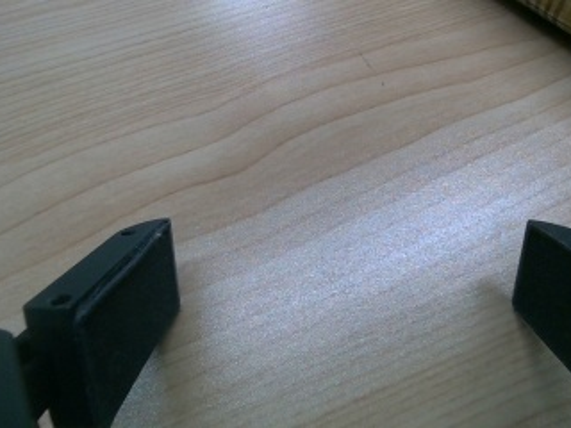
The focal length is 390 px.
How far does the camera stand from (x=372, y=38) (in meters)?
0.145

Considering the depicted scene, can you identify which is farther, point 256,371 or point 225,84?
point 225,84

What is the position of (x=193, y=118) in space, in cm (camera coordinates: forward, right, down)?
(13.0, -3.0, -3.2)

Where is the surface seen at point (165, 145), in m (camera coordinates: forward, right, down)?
(0.126, -0.038, -0.022)

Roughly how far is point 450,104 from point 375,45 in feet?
0.123

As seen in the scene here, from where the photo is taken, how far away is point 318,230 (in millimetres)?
108

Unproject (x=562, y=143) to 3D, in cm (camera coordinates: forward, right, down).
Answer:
(11.7, 8.8, -2.2)

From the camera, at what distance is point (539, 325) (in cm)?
7.9

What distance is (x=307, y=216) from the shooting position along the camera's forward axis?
0.111m

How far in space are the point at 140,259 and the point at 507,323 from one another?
3.45 inches

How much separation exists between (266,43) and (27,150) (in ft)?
0.291

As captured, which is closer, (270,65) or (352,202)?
(352,202)

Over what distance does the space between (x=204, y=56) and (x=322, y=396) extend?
0.396 feet

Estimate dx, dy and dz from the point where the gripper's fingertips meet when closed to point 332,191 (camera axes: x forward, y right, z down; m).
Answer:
(0.002, -0.003, -0.014)

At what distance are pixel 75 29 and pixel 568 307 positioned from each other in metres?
0.184

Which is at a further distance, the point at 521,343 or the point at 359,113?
the point at 359,113

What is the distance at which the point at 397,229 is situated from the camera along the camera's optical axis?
0.107 meters

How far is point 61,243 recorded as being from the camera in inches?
4.40

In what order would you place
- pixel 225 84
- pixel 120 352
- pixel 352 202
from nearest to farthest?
pixel 120 352 → pixel 352 202 → pixel 225 84

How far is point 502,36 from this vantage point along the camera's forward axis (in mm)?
141

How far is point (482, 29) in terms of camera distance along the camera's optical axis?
0.471ft

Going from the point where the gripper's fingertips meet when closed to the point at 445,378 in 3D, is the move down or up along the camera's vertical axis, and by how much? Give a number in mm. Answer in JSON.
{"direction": "down", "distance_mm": 32}

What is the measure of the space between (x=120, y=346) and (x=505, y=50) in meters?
0.154

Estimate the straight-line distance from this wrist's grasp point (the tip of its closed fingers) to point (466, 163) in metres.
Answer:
0.045

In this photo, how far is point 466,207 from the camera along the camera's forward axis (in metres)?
0.109

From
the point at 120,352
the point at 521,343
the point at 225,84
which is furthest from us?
the point at 225,84

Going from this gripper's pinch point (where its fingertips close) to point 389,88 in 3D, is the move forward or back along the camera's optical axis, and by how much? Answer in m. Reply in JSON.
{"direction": "forward", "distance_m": 0.020}
